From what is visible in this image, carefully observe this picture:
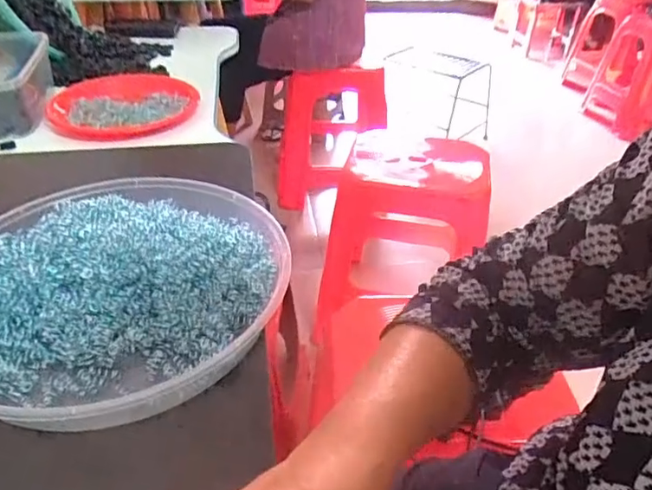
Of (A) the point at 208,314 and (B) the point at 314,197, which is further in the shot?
(B) the point at 314,197

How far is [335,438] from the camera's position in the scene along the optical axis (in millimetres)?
215

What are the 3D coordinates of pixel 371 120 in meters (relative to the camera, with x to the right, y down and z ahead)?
(0.179, -0.484, 2.059)

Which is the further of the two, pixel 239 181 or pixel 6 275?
pixel 239 181

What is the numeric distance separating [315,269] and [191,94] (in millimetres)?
702

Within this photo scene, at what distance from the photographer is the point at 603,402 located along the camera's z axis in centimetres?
23.9

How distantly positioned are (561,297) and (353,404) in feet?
0.405

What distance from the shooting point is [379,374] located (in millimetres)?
259

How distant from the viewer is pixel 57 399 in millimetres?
314

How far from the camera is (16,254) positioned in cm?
37.1

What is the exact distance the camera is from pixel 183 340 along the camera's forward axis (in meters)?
0.346

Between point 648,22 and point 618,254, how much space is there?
2694 millimetres

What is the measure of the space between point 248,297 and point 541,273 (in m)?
0.192

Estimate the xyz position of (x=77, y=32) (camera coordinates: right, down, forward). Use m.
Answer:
(-0.535, -0.458, 1.155)

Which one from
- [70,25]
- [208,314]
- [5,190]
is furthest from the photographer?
[70,25]

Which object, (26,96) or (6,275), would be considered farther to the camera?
(26,96)

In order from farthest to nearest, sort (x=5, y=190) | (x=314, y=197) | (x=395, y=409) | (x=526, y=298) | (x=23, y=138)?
(x=314, y=197)
(x=23, y=138)
(x=5, y=190)
(x=526, y=298)
(x=395, y=409)

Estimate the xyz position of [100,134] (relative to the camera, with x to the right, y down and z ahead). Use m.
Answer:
(-0.351, -0.172, 0.834)

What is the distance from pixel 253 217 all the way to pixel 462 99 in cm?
189.3

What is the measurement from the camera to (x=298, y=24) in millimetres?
1511

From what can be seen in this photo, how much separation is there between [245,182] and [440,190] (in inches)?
21.86

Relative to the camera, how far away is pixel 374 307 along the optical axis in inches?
30.71

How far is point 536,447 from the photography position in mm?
358
